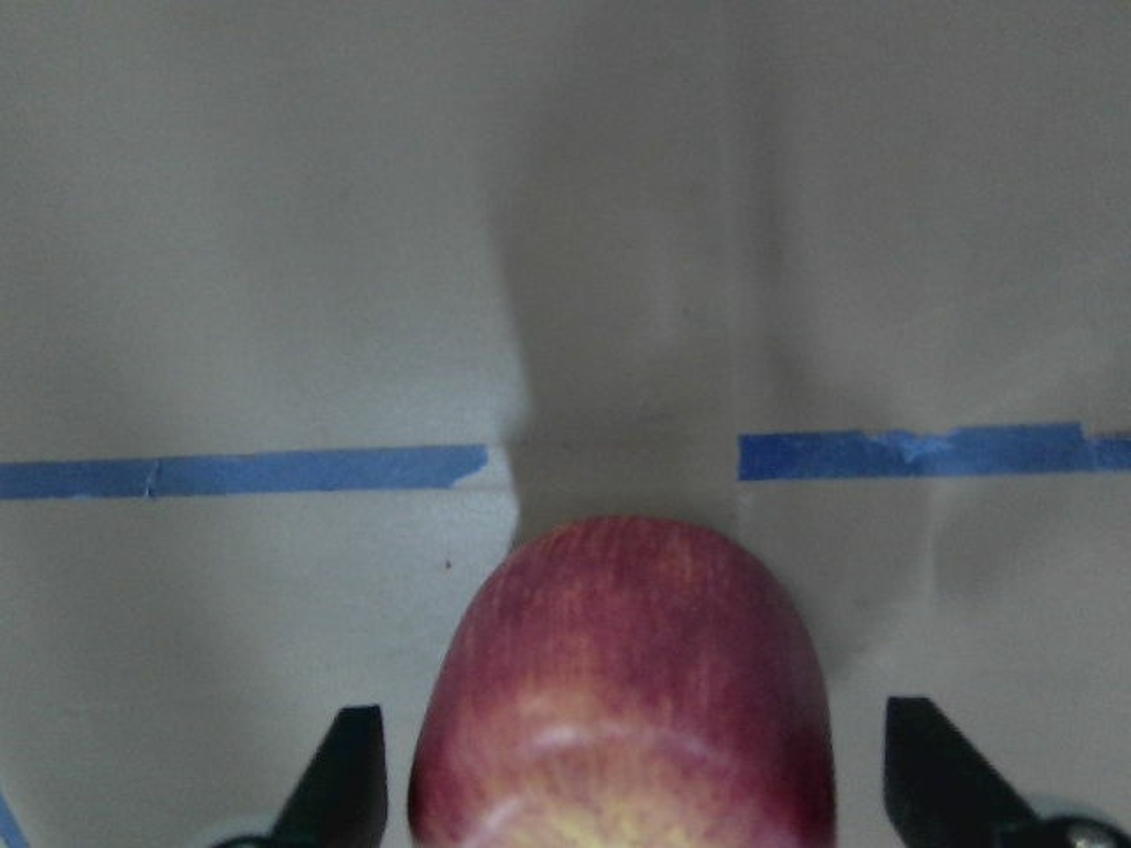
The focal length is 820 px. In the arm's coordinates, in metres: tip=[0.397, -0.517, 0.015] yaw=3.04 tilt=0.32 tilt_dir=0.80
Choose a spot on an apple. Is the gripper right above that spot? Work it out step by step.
Apple: pixel (619, 688)
Where the gripper would land: (644, 655)
Gap right in the picture: about 0.002 m
Gap up in the picture: about 0.031 m, ignoring height (the point only appears below the landing spot because of the viewpoint)
Picture right, in the arm's axes = (cos(yaw), sin(yaw)) = (cos(3.04), sin(3.04)) = (-0.995, 0.101)
Picture up, in the arm's axes = (-sin(yaw), cos(yaw)) = (-0.101, -0.995)
Move = gap right * picture right + gap up * picture up = 0.002 * (-0.995, 0.101) + 0.031 * (-0.101, -0.995) = (-0.005, -0.031) m
Goal = tip + move = (0.397, -0.517) + (-0.005, -0.031) = (0.392, -0.548) m
Distance to move = sqrt((-0.005)^2 + (-0.031)^2) = 0.031 m
Lined up (within 0.02 m)? 0.031 >= 0.02, so no
